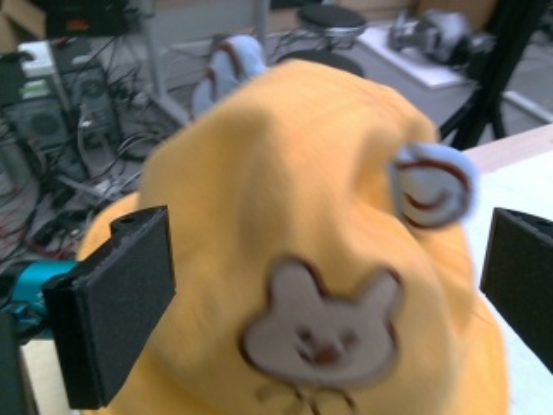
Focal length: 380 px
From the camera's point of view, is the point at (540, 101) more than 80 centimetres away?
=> Yes.
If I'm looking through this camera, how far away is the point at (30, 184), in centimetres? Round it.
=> About 144 centimetres.
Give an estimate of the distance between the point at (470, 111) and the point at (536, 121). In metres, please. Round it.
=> About 0.82 metres.
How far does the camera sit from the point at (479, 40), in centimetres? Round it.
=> About 228 centimetres.
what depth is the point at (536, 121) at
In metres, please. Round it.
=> About 1.91 metres.
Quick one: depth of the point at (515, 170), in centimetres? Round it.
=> About 57 centimetres.
